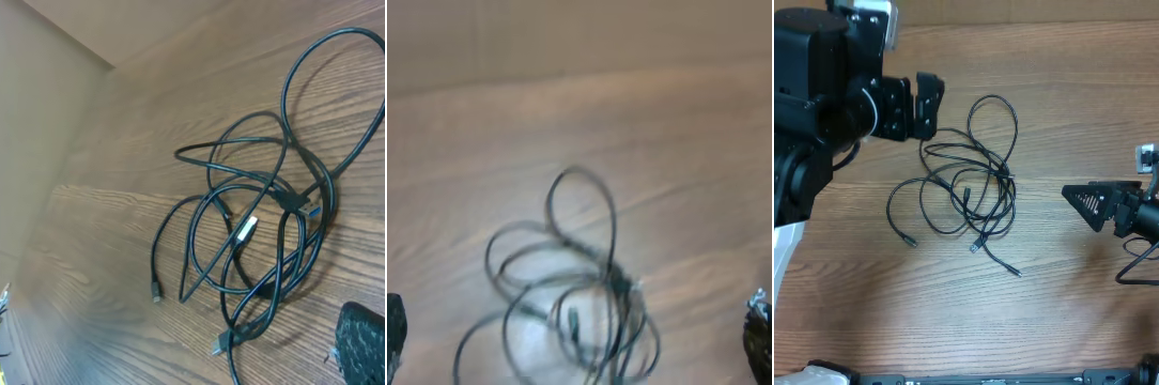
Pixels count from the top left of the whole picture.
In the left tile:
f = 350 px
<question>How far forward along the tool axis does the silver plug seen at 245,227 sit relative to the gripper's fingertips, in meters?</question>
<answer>Something like 0.24 m.</answer>
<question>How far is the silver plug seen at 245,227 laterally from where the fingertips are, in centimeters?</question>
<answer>Roughly 8 cm to the right.</answer>
